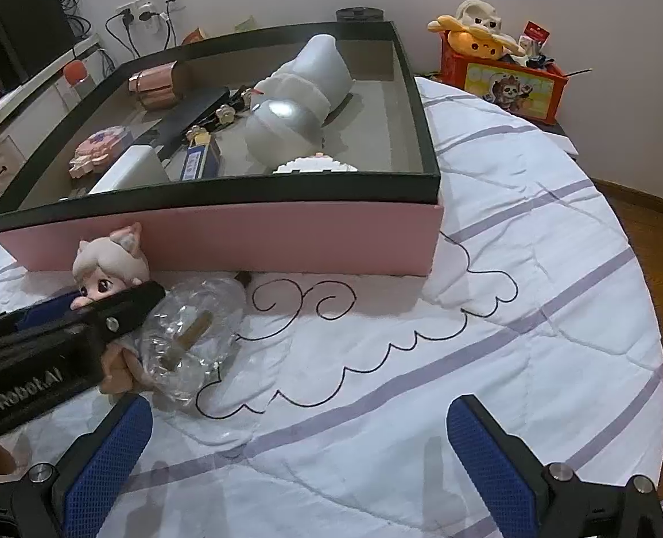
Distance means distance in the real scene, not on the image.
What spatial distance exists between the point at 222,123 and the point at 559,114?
1.24m

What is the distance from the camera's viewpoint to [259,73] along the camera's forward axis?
0.980 ft

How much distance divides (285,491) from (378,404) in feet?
0.17

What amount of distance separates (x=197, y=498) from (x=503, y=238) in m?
0.19

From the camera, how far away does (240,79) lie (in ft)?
0.99

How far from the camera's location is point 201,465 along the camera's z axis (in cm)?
12.1

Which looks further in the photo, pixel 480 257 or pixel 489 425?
pixel 480 257

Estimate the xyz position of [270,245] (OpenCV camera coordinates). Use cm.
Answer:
(-2.8, -1.1, 15.8)

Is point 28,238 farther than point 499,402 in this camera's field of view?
Yes

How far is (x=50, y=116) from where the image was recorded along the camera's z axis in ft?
2.46

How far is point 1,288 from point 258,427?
240mm

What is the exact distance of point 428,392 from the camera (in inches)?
5.29

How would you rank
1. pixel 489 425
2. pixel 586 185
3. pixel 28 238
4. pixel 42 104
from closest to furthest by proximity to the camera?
pixel 489 425 → pixel 28 238 → pixel 586 185 → pixel 42 104

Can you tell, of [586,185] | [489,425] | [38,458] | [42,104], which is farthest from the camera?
[42,104]

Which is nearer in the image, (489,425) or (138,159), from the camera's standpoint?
(489,425)

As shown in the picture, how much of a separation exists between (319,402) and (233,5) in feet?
3.76

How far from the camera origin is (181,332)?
13.3 centimetres

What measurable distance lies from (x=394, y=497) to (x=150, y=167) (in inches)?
8.45

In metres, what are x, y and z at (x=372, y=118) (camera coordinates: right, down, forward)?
(0.032, -0.114, 0.250)

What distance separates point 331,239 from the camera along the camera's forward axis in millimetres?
152

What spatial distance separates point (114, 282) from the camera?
0.447 feet

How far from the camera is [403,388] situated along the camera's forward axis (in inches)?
5.37

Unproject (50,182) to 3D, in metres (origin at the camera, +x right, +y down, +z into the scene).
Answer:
(-0.225, -0.077, 0.214)
